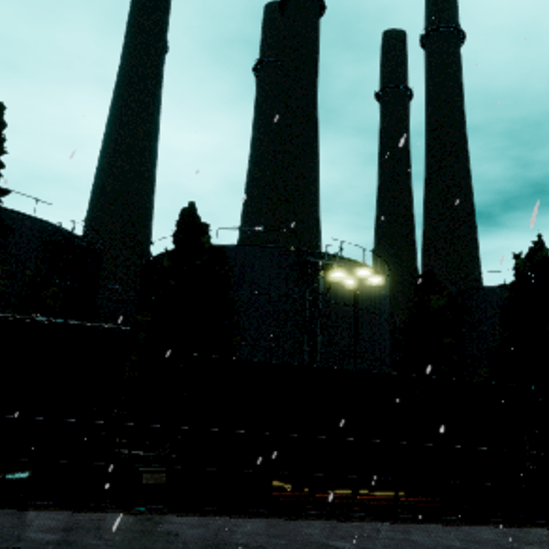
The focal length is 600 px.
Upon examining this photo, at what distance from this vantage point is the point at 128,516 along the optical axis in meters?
14.9

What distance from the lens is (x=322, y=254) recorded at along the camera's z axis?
37617 millimetres

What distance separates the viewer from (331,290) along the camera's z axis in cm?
3776

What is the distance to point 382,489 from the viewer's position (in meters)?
18.8

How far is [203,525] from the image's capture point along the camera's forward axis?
1415 cm

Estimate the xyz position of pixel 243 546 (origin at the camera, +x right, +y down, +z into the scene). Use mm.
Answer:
(-598, 5179, 11772)

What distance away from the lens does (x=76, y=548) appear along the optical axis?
10.5 metres

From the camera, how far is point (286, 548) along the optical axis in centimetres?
1190

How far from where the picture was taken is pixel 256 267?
37.0 meters

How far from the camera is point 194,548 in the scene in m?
11.2
